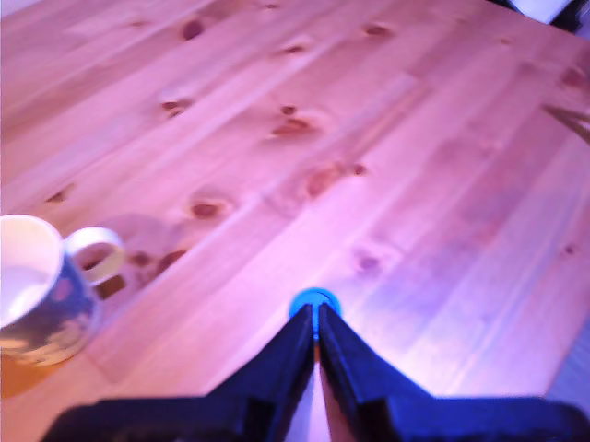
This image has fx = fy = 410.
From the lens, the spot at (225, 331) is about 31.1 centimetres away.
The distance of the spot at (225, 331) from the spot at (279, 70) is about 31.1 centimetres.
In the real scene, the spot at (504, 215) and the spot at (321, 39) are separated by 30.6 centimetres, point to point.
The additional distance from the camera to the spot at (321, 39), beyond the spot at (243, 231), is 15.3 centimetres.
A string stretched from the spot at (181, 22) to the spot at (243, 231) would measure 33.4 centimetres.
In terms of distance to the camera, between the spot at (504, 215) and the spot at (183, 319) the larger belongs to the spot at (504, 215).
